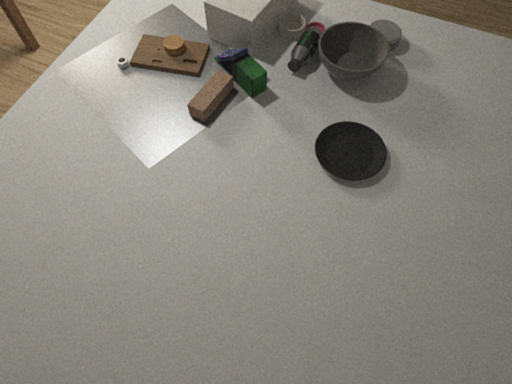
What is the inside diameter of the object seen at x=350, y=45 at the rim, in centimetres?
15.2
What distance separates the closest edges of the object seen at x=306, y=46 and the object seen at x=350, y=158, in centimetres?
16.6
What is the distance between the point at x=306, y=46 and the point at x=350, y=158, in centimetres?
29.9
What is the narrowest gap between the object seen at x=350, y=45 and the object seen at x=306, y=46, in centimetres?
1.4
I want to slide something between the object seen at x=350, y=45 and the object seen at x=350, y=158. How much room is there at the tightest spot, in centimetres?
10.4
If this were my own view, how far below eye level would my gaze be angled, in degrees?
61
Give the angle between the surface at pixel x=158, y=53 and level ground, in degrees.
1
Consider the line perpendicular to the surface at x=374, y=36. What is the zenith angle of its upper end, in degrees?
76
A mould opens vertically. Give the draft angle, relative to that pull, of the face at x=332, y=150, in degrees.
90
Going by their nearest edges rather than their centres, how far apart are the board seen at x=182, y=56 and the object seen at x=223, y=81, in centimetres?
4.7
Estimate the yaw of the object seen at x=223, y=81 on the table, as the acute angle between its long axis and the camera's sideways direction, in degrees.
59
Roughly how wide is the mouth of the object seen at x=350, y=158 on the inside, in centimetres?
14.2
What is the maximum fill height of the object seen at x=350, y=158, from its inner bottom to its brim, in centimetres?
1.0
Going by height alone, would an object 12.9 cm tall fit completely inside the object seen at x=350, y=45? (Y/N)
N
